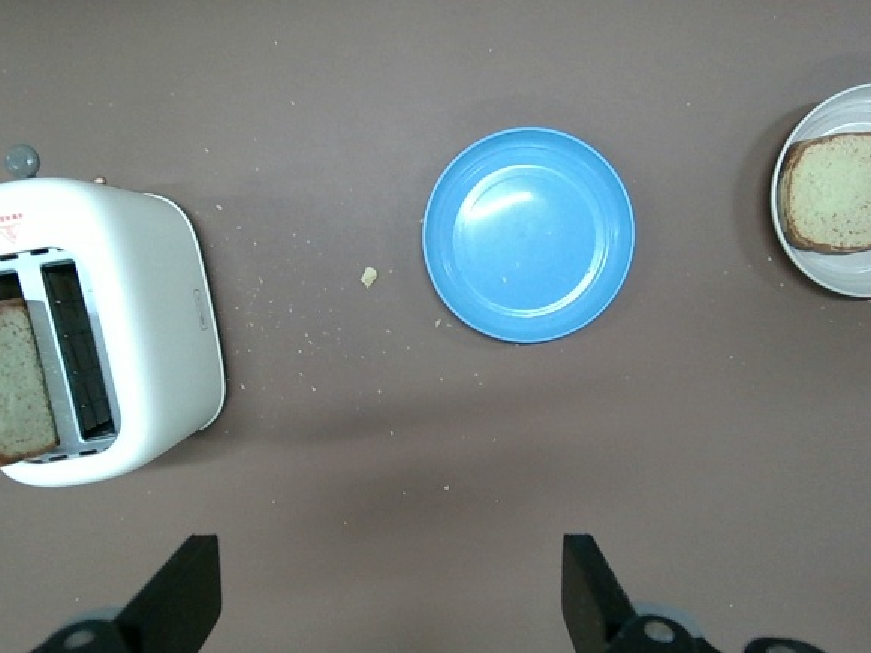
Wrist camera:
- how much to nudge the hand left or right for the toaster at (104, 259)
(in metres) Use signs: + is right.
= -0.218
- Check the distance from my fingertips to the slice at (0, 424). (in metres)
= 0.330
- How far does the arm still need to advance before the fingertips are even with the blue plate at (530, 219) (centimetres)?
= 40.2
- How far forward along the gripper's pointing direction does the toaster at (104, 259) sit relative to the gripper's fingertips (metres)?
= 0.247
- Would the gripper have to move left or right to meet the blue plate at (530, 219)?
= right
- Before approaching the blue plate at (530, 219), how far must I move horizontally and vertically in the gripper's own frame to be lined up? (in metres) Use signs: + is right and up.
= [0.106, 0.130]
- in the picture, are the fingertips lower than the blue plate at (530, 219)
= yes
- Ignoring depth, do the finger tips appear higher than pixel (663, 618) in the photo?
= yes
